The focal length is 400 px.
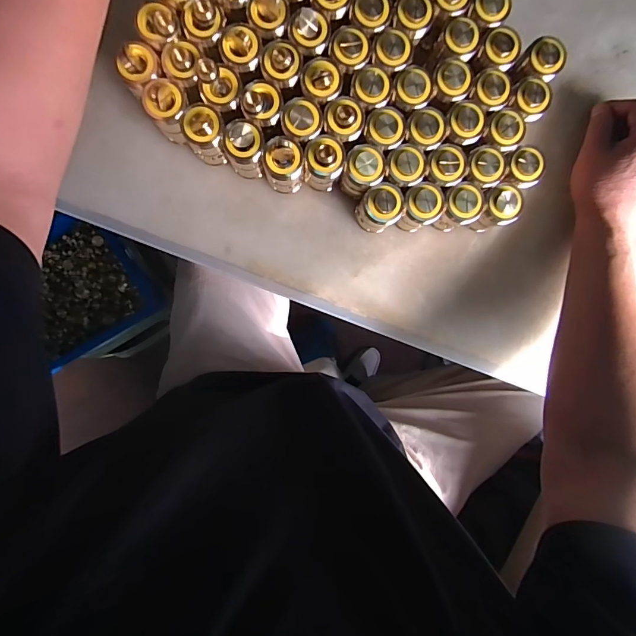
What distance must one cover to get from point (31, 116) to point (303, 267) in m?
0.257

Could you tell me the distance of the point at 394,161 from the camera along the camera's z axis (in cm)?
36.9

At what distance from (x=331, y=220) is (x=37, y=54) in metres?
0.272

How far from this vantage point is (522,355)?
446 mm

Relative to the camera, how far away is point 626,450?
0.303m

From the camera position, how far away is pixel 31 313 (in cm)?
23.3

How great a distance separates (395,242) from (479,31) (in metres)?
0.211

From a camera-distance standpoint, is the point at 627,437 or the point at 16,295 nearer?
the point at 16,295

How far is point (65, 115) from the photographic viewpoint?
27.3 centimetres

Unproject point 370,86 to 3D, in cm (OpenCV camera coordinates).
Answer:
(4.9, -21.5, 36.0)

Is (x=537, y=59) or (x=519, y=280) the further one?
(x=519, y=280)

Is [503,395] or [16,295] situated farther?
[503,395]

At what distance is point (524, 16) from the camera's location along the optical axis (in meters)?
0.422

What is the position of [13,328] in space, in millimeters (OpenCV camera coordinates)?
(-167, 6, 224)

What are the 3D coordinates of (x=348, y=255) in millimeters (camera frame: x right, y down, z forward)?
(34, -69, 434)

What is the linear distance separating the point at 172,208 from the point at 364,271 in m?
0.215

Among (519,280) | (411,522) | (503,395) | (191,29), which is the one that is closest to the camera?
(411,522)

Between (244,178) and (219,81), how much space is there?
3.62 inches

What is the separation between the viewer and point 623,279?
0.359 metres

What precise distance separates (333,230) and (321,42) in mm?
176

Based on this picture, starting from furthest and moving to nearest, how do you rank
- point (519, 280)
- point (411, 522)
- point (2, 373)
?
1. point (519, 280)
2. point (411, 522)
3. point (2, 373)

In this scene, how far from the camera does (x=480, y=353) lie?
0.450m

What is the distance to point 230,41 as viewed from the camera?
352 mm
